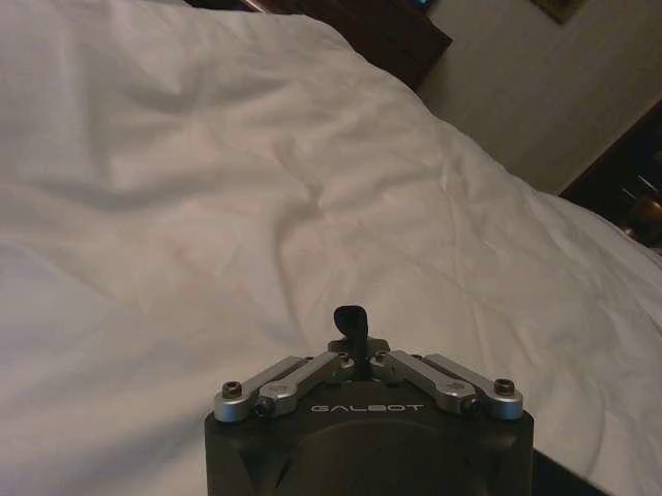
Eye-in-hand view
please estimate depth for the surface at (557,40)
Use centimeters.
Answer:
Roughly 293.9 cm from the viewpoint.
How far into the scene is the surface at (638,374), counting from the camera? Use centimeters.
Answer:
Roughly 57.7 cm from the viewpoint.
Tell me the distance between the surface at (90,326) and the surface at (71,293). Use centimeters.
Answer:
I'd say 1.8 cm.
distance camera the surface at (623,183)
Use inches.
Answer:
119.5 in from the camera.
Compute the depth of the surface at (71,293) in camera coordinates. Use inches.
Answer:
I'd say 6.9 in.
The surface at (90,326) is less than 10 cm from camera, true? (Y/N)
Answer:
N
